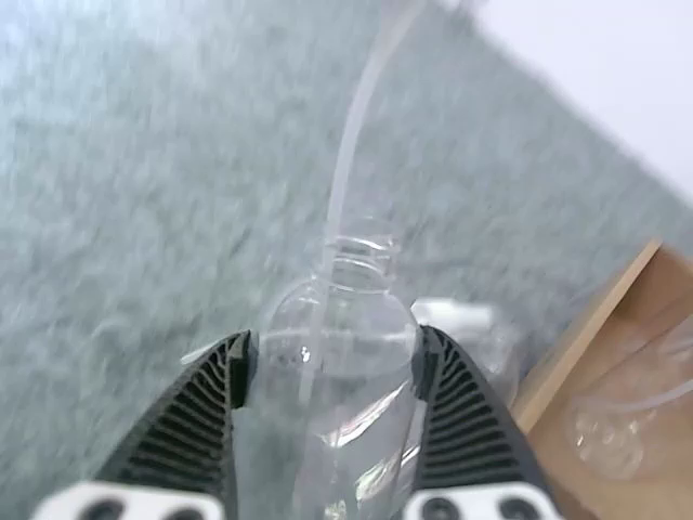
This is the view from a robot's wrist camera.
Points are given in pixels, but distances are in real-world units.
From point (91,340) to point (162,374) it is 3.4 cm.
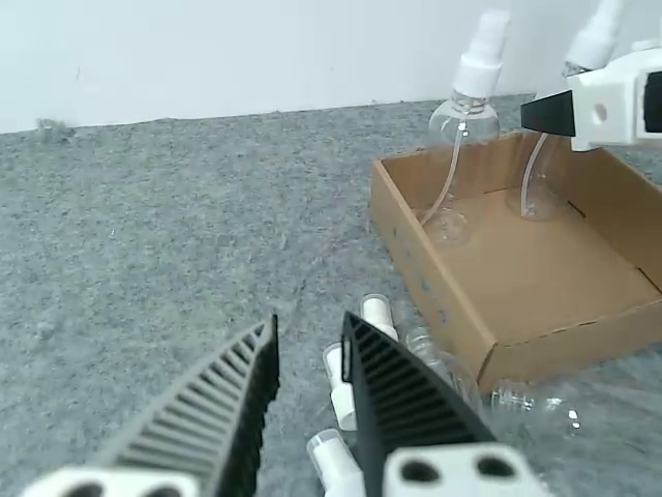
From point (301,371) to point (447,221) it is 15.3 cm.
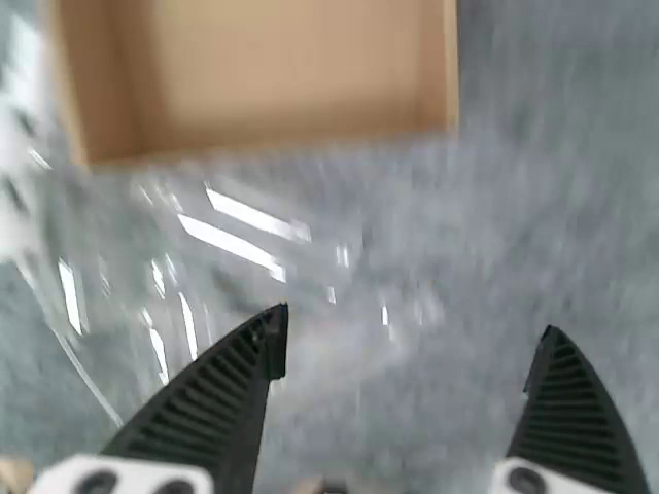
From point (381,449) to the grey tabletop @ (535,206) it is 16.4 cm.
